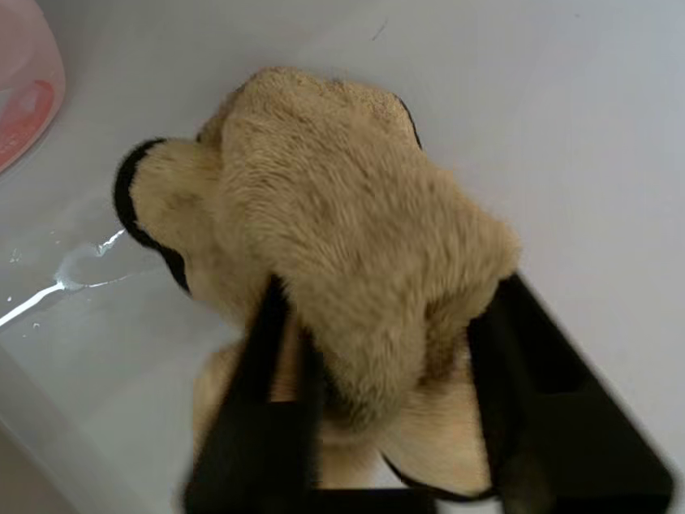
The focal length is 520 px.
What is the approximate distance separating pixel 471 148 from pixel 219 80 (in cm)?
11.4

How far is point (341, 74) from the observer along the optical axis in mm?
224

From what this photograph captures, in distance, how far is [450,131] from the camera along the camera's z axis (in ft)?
0.772

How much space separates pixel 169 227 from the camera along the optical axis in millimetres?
139

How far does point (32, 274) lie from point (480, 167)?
196 millimetres

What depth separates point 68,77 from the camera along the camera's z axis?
0.206m

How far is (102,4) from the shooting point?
20.5 cm

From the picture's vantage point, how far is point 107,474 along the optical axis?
226 millimetres

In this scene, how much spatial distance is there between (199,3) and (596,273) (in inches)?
8.57

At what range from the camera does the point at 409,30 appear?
0.748ft

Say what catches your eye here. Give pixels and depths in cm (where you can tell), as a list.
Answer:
- mustard-yellow towel (332,223)
- small water puddle (66,279)
- counter (600,166): 24.8 cm

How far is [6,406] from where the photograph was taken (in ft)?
0.707

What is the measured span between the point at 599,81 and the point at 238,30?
0.547ft

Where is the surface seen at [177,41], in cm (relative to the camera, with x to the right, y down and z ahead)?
(-6.7, -8.7, 21.2)

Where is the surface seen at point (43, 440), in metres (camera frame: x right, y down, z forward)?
(-0.125, 0.077, 0.219)
